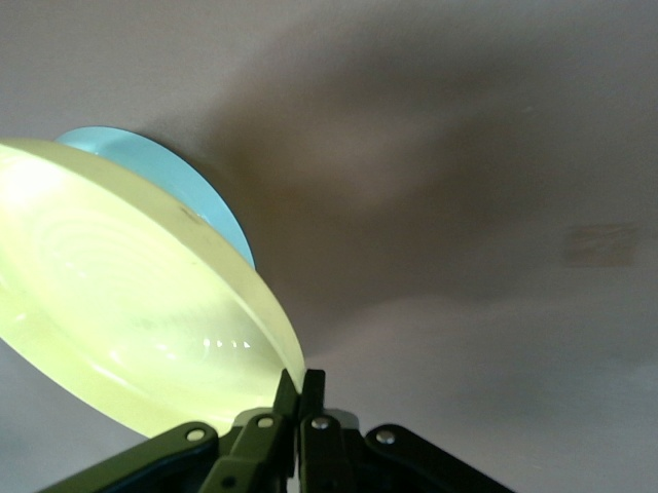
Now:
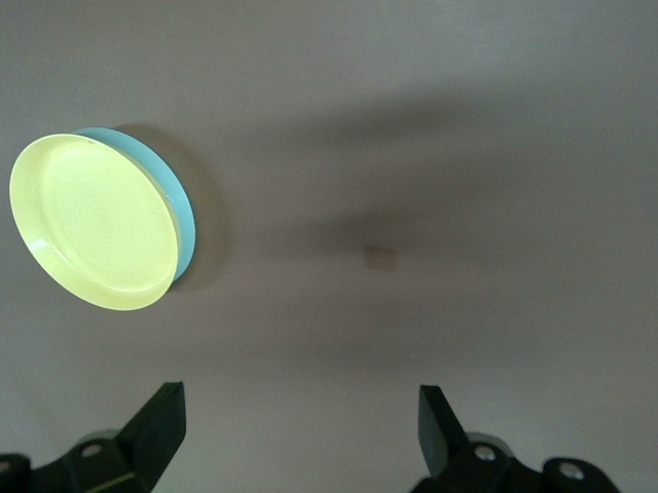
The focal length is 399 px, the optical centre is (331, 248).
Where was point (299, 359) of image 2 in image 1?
[457, 425]
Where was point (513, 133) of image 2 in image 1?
out of view
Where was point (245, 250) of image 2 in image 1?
[339, 275]
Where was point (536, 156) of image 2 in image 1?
out of view
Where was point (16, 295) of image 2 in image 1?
hidden
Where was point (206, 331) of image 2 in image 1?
hidden
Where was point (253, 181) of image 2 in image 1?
[330, 159]
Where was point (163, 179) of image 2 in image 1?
[190, 191]
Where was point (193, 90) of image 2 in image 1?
[196, 26]
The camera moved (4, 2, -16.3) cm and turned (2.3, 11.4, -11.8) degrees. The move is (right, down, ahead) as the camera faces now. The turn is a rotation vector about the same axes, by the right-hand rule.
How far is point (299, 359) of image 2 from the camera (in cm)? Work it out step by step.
In image 1: (457, 425)
Lens distortion: small
Without the rotation = (457, 425) rotated by (-2.3, -11.4, 11.8) degrees = (337, 452)
Disparity in y = 452 - 359 = 93 px
Pixels from centre = 452 - 248 = 204 px
Depth = (focal length * move down - pixels from centre * move ahead) / disparity = (399 * 2 - 204 * (-16.3)) / 93 = (798 - (-3325.2)) / 93 = 4123.2 / 93 = 44.3 cm
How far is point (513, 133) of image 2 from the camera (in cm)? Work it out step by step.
In image 1: out of view, so can't triangulate
Depth by eye ~ 30.7 cm
